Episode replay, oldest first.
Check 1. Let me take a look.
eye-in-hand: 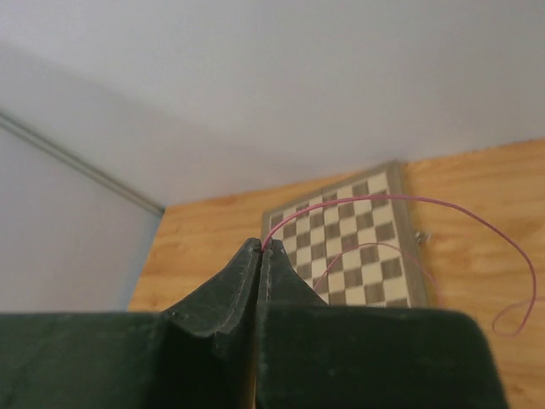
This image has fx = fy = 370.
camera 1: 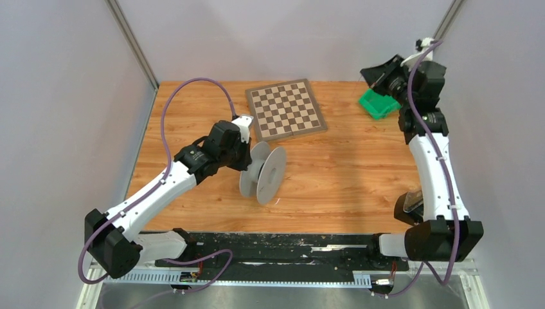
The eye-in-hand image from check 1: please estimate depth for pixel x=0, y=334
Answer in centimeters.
3.3 cm
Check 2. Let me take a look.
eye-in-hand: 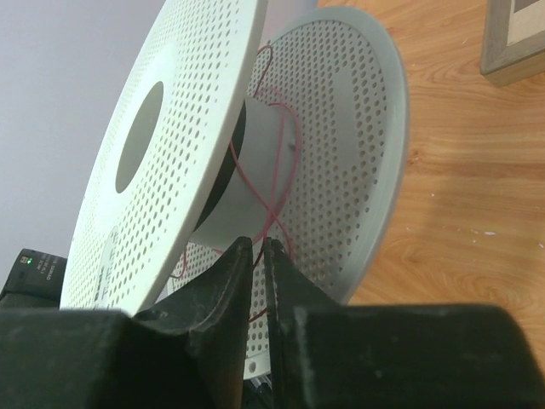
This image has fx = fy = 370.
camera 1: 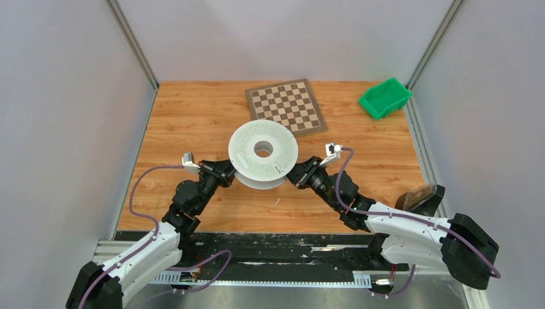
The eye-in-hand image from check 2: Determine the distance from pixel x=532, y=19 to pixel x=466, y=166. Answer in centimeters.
12.5 cm
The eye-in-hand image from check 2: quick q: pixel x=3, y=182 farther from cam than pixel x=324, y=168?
yes
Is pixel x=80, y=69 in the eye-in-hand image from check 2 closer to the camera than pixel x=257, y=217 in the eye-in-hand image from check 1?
yes
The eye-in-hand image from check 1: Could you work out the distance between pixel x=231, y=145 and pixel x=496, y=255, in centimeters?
47.7 cm
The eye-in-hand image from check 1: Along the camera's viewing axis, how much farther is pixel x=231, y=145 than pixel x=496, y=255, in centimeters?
23.7 cm
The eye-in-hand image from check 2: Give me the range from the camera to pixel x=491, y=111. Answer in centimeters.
32.4 cm
